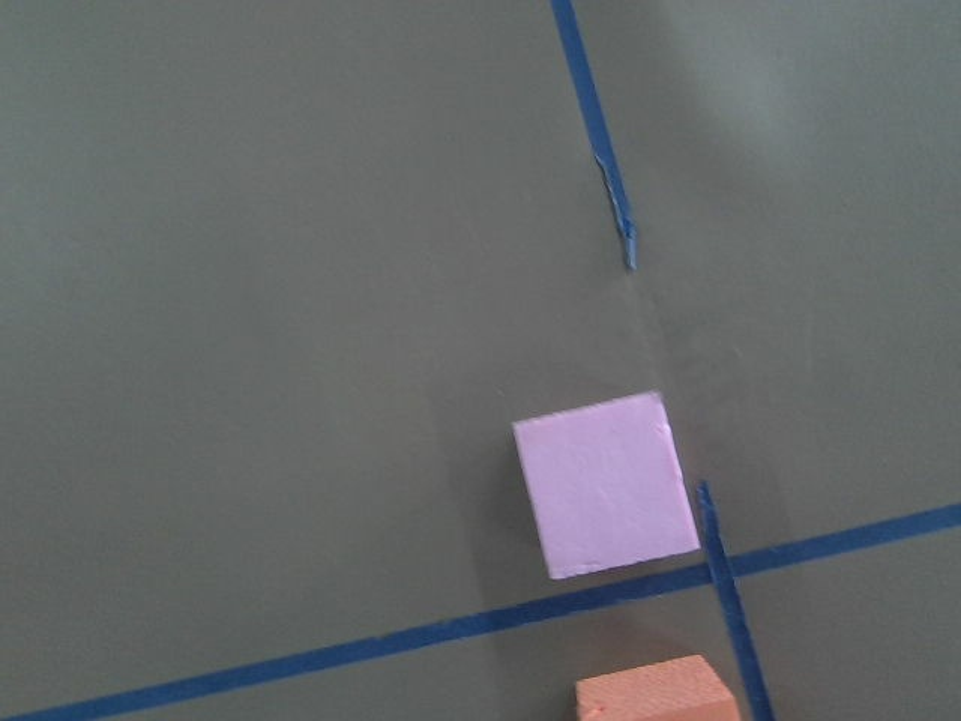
Hey, how would you shift the pink block at [602, 469] so it ends up where the orange block at [682, 690] is? Use the camera's left/right, up/down and forward/back. (in inches)
Right 1.5 inches / down 4.1 inches / forward 0.5 inches.

With the gripper fingers opening to 2 inches, is the pink block at [602, 469] too wide to fit between them?
Yes.

